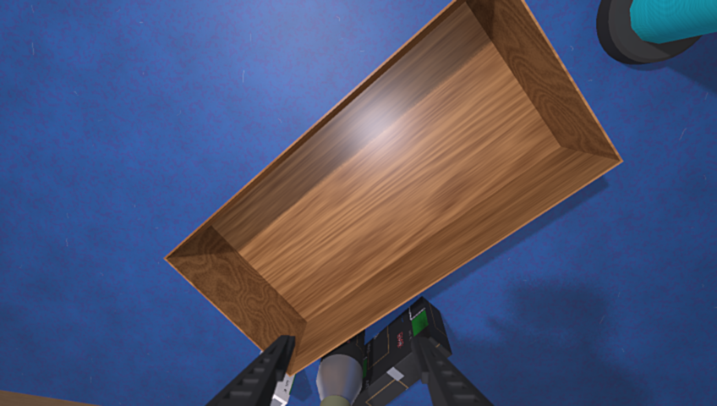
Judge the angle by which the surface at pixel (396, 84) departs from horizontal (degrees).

0°

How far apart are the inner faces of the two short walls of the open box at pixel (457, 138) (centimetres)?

36.2 cm

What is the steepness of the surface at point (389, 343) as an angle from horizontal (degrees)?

90°

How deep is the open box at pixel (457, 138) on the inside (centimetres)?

8.6 cm

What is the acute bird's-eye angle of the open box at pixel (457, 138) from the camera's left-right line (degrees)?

40°

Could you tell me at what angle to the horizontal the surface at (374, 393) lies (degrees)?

0°

